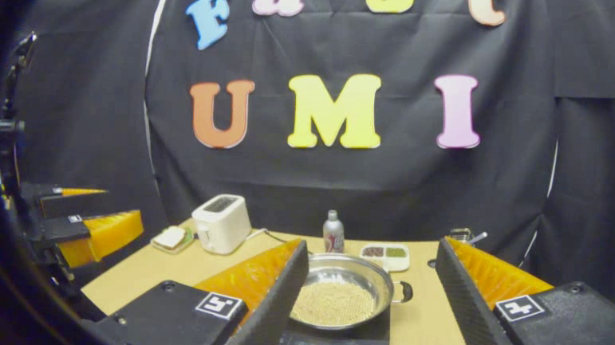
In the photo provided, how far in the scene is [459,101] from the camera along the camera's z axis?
79.1 cm

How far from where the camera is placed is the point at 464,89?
2.543 ft

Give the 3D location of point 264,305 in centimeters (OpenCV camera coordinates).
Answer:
(-2.1, 6.0, 8.9)

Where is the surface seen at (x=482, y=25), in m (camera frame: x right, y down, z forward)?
(0.674, -0.674, 0.689)

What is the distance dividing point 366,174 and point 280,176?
344 mm

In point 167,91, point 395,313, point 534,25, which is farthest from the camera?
point 167,91

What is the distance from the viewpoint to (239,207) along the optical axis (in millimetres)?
904

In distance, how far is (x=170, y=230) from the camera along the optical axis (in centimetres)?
86.2

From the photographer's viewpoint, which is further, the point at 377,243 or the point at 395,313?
the point at 377,243

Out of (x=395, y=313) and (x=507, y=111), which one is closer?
(x=395, y=313)

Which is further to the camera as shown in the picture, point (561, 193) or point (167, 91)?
point (167, 91)

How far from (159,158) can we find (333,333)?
3.808 feet

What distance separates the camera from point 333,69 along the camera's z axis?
36.96 inches

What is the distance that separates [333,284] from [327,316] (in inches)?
4.63

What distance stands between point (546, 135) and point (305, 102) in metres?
1.000

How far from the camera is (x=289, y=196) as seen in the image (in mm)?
1036

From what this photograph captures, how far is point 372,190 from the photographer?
3.088 feet

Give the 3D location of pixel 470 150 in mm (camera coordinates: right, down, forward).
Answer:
(598, -84, 810)

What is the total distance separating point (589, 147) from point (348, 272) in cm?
93.6

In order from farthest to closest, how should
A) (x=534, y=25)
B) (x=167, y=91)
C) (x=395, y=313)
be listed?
(x=167, y=91), (x=534, y=25), (x=395, y=313)

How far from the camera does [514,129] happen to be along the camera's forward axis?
0.734m

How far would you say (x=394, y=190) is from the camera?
0.919 m

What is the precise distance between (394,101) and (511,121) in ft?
1.590
